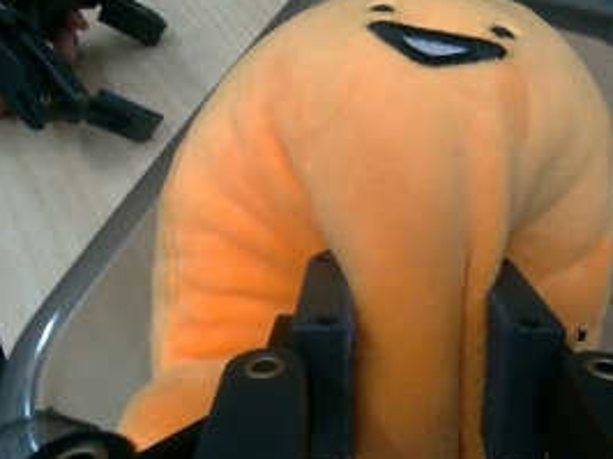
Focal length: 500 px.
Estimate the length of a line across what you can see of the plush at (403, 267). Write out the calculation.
Physical span ≈ 10.7 cm
Edge pixels: (161, 225), (605, 303)
Apparent span = √((605 - 161)² + (303 - 225)²) = 451 px
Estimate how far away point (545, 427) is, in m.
0.078
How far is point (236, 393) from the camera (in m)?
0.066
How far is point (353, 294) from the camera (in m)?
0.090
